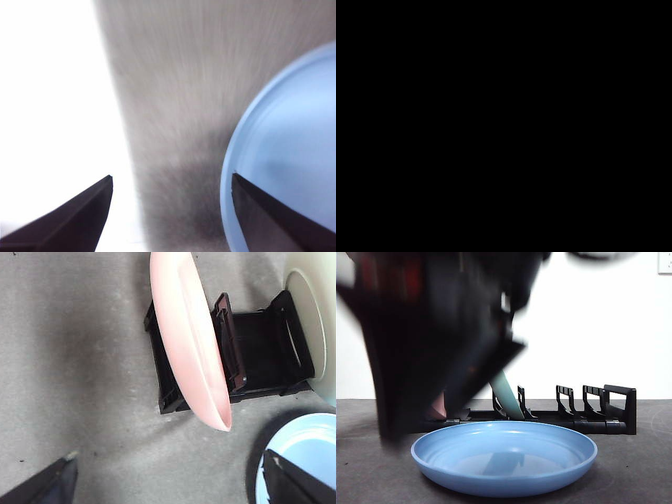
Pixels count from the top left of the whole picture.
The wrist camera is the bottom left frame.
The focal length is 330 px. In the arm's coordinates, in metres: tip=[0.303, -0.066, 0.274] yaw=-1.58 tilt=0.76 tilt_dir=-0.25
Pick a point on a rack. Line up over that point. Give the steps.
Rack: pixel (260, 352)
Spot straight below the gripper: (122, 494)
Gap right in the image ≈ 0.167 m
Gap up in the image ≈ 0.173 m
Image right, in the arm's axes = (cos(yaw), sin(yaw)) = (cos(-1.58), sin(-1.58)) = (-0.009, -1.000)
Image up, in the arm's axes = (-sin(yaw), cos(yaw)) = (1.000, -0.009)
Move = gap right × image right + gap up × image up = 0.167 × (-0.009, -1.000) + 0.173 × (1.000, -0.009) = (0.171, -0.169) m
New position = tip + move = (0.303, -0.066) + (0.171, -0.169) = (0.474, -0.235) m
Distance to move = √(0.171² + (-0.169)²) = 0.240 m
Lined up before moving (within 0.02 m)? 0.240 ≥ 0.02, so no
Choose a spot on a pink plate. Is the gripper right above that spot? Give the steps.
Pink plate: pixel (191, 325)
Spot straight below the gripper: (122, 494)
Gap right in the image ≈ 0.030 m
Gap up in the image ≈ 0.106 m
Image right, in the arm's axes = (cos(yaw), sin(yaw)) = (cos(-1.58), sin(-1.58)) = (-0.009, -1.000)
Image up, in the arm's axes = (-sin(yaw), cos(yaw)) = (1.000, -0.009)
Move = gap right × image right + gap up × image up = 0.030 × (-0.009, -1.000) + 0.106 × (1.000, -0.009) = (0.106, -0.031) m
New position = tip + move = (0.303, -0.066) + (0.106, -0.031) = (0.409, -0.097) m
Distance to move = √(0.106² + (-0.031)²) = 0.110 m
Lined up (within 0.02 m)? 0.110 ≥ 0.02, so no
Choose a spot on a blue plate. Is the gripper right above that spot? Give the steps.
Blue plate: pixel (332, 476)
Spot straight below the gripper: (122, 494)
Gap right in the image ≈ 0.260 m
Gap up in the image ≈ 0.022 m
Image right, in the arm's axes = (cos(yaw), sin(yaw)) = (cos(-1.58), sin(-1.58)) = (-0.009, -1.000)
Image up, in the arm's axes = (-sin(yaw), cos(yaw)) = (1.000, -0.009)
Move = gap right × image right + gap up × image up = 0.260 × (-0.009, -1.000) + 0.022 × (1.000, -0.009) = (0.020, -0.260) m
New position = tip + move = (0.303, -0.066) + (0.020, -0.260) = (0.323, -0.326) m
Distance to move = √(0.020² + (-0.260)²) = 0.261 m
Lined up (within 0.02 m)? 0.261 ≥ 0.02, so no
